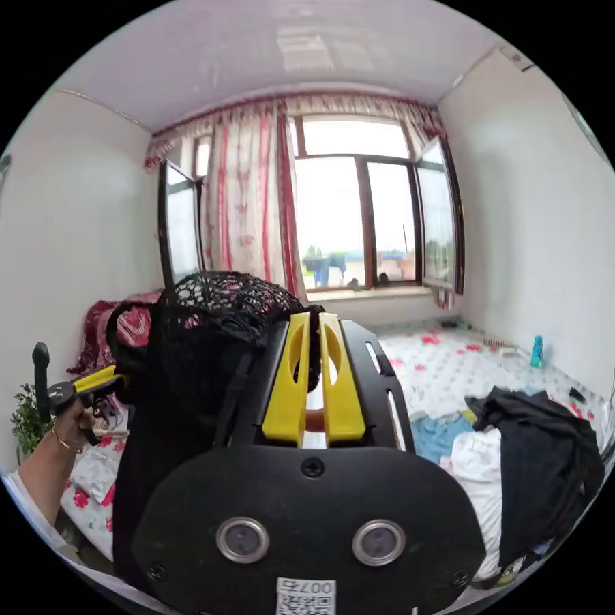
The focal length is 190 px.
the surface at [136, 268] depth value: 1.384 m
the surface at [262, 462] depth value: 0.043 m
the surface at [231, 476] depth value: 0.038 m
the surface at [318, 480] depth value: 0.039 m
the surface at [347, 414] depth value: 0.062 m
